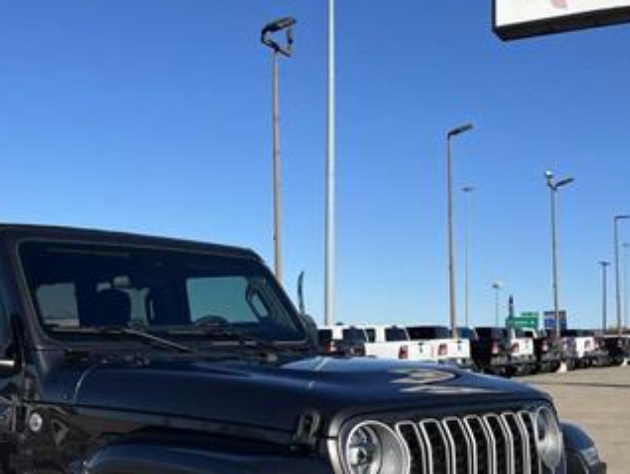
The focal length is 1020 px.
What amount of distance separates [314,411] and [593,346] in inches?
1604

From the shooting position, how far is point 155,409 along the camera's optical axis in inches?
129

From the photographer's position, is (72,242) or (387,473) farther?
(72,242)

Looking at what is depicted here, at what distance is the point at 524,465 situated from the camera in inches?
140

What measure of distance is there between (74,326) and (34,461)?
0.57 meters

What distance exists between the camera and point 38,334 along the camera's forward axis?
375 centimetres

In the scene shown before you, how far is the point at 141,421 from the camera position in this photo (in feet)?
10.8

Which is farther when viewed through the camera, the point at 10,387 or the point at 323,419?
the point at 10,387

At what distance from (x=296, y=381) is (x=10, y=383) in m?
1.19

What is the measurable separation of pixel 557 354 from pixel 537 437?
33628mm

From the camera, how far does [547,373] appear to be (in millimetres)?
36460

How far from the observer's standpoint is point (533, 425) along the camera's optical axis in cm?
372

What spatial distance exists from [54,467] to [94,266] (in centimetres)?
100

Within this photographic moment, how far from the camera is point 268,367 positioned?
362cm

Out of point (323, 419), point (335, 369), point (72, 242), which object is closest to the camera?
point (323, 419)

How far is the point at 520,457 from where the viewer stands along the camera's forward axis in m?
3.56

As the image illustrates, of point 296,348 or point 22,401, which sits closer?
point 22,401

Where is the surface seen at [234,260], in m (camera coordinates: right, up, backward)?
(-0.39, -0.12, -4.97)

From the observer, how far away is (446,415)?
3.31 metres

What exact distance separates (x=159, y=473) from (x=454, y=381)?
115 cm

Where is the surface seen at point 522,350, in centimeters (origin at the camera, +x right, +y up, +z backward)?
(649, -357, -3220)

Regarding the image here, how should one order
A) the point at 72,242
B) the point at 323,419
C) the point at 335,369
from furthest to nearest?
the point at 72,242 > the point at 335,369 > the point at 323,419

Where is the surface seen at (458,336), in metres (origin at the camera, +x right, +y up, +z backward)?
(4.52, -3.14, -32.26)
